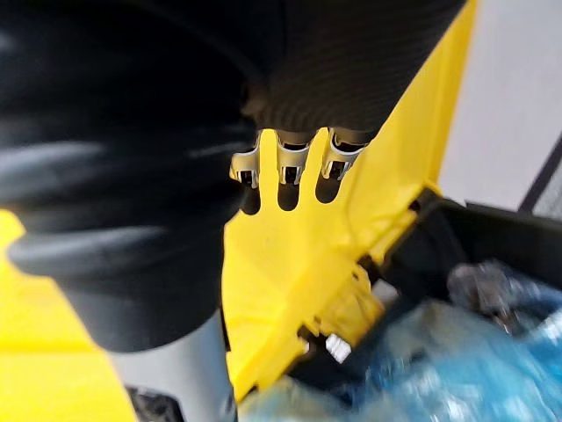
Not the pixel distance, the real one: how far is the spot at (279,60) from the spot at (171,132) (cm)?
2.6 cm

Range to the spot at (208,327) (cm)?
6.1 cm

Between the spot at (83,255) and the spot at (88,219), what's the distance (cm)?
0.6 cm

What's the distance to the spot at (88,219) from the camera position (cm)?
4.4 cm

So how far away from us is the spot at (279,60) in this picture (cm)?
5.2 cm

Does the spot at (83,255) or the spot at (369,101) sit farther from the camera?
The spot at (369,101)

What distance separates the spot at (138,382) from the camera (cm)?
5.7 cm

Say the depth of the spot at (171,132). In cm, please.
4.2 cm

